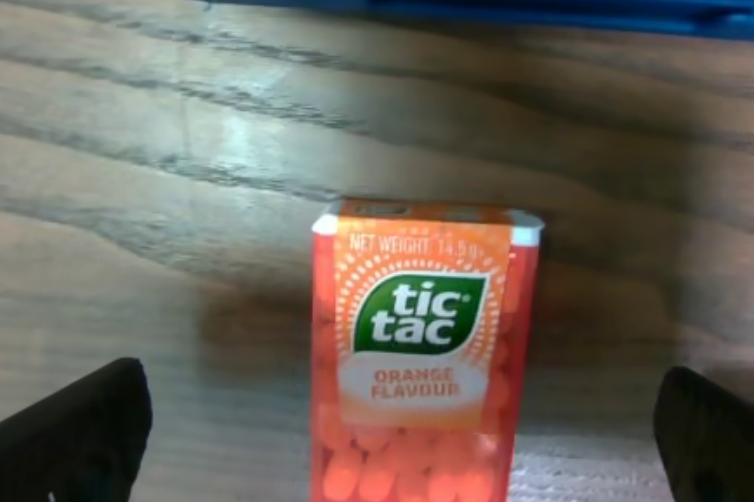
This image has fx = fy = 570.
[request] For alignment with the flat orange plastic mint box at [419, 356], how should the TCP move sideways and vertically in the tool frame, in mm? No need to be exact.
[reply] 4 mm to the right / 7 mm up
